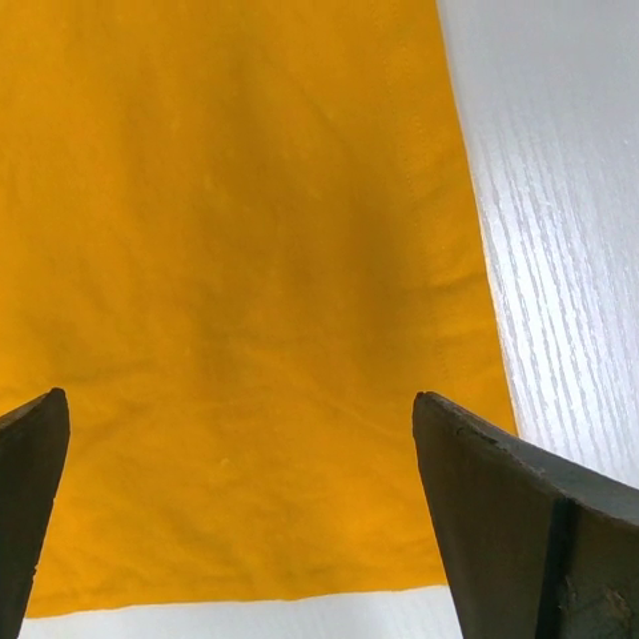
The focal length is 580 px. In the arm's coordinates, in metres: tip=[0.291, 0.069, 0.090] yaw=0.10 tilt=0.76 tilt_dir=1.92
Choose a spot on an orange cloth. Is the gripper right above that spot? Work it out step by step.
Orange cloth: pixel (119, 200)
Where the gripper would land: (288, 350)
Offset right in the picture ≈ -0.068 m
Offset up in the picture ≈ 0.058 m
Picture right, in the arm's axes = (cos(yaw), sin(yaw)) = (cos(0.10), sin(0.10)) = (0.995, 0.100)
Picture up, in the arm's axes = (-sin(yaw), cos(yaw)) = (-0.100, 0.995)
Move = offset right × picture right + offset up × picture up = -0.068 × (0.995, 0.100) + 0.058 × (-0.100, 0.995) = (-0.073, 0.051) m
Target = tip + move = (0.291, 0.069) + (-0.073, 0.051) = (0.218, 0.120) m
Length of the move = √((-0.073)² + 0.051²) = 0.089 m
Lined up (within 0.02 m)? 0.089 ≥ 0.02, so no
